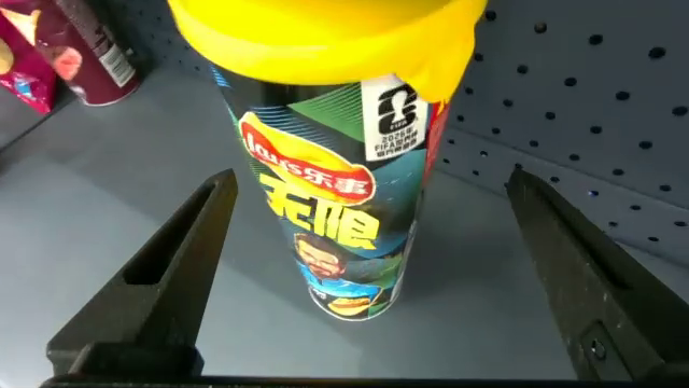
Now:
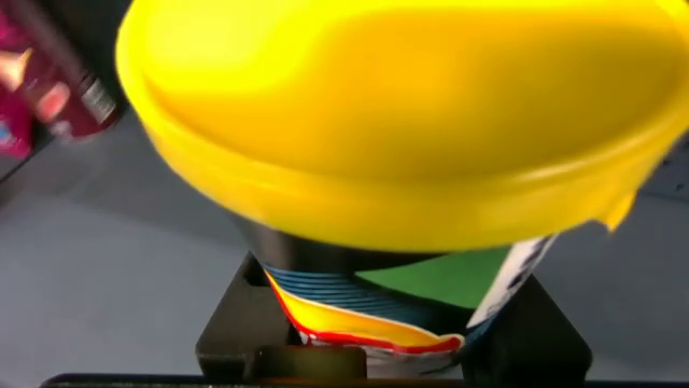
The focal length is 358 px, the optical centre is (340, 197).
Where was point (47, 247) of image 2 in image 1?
[41, 217]
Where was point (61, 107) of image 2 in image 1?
[77, 69]
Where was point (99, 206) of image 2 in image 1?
[98, 181]
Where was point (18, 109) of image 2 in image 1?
[40, 65]
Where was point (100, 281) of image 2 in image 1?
[78, 266]
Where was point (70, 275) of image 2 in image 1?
[53, 253]
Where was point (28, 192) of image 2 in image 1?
[39, 154]
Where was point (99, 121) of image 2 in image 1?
[116, 86]
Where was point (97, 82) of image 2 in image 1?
[115, 46]
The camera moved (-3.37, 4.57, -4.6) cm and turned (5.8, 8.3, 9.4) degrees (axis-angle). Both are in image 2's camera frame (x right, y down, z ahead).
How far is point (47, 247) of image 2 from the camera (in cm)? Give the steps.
Same point in image 1: (41, 217)
Lens distortion: small
With the camera's turn undone = (41, 217) rotated by (-5.8, -8.3, -9.4) degrees = (-55, 321)
Disparity in x = -55 - 47 = -102 px
Pixels from centre = -55 - 340 = -395 px
Depth = (focal length * move right - pixels from centre * move ahead) / disparity = (358 * (-3.37) - (-395) * (-4.6)) / (-102) = (-1206.46 - 1817) / (-102) = -3023.46 / (-102) = 29.6 cm
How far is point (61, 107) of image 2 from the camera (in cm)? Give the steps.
Same point in image 1: (77, 69)
Lens distortion: small
With the camera's turn undone = (77, 69) rotated by (-5.8, -8.3, -9.4) degrees = (-21, 148)
Disparity in x = -21 - 61 = -82 px
Pixels from centre = -21 - 340 = -361 px
Depth = (focal length * move right - pixels from centre * move ahead) / disparity = (358 * (-3.37) - (-361) * (-4.6)) / (-82) = (-1206.46 - 1660.6) / (-82) = -2867.06 / (-82) = 35.0 cm
